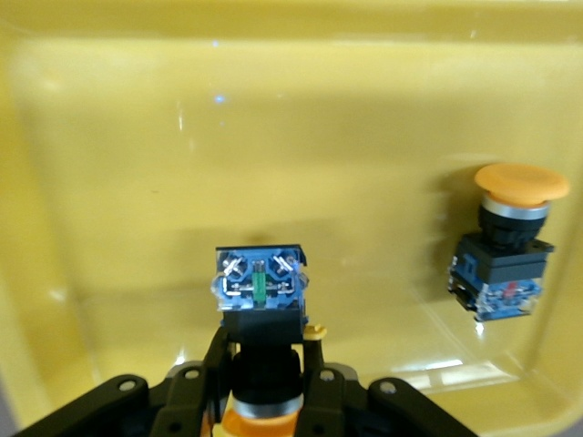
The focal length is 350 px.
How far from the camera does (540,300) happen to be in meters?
0.228

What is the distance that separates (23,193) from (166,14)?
0.310 ft

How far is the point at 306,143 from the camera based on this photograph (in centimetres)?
16.5

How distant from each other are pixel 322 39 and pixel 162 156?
8.6 centimetres

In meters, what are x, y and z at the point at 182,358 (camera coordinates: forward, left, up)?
(0.199, 0.063, -0.078)

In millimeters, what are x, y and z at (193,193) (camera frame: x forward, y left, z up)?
(165, 47, 12)

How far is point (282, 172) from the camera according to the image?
0.169m

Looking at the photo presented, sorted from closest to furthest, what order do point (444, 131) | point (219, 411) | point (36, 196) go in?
point (219, 411) → point (36, 196) → point (444, 131)

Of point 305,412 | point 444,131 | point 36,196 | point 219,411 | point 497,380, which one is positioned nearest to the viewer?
point 305,412

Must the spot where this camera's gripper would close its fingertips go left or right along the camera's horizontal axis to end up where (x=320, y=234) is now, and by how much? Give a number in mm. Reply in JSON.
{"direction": "right", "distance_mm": 25}

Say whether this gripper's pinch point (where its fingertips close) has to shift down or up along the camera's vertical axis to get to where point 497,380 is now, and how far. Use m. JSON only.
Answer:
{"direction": "down", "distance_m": 0.055}

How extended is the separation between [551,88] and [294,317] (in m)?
0.169

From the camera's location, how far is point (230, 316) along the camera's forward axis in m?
0.143

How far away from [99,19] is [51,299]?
124 millimetres

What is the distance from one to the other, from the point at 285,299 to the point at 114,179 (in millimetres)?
93

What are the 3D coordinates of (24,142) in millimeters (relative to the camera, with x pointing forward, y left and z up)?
(144, 111, 32)

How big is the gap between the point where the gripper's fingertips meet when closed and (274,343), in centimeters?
2.5

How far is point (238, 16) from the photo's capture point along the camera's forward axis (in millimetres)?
135

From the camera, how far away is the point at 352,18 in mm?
141

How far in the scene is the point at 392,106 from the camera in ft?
0.541

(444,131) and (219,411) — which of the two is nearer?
(219,411)

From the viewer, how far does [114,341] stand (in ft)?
0.613

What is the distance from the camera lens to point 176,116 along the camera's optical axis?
0.498 ft

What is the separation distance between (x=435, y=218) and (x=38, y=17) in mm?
195

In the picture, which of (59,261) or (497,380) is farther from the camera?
(497,380)

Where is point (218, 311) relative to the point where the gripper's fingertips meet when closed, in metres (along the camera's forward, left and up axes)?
(0.028, 0.030, 0.010)

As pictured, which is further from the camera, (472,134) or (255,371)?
(472,134)
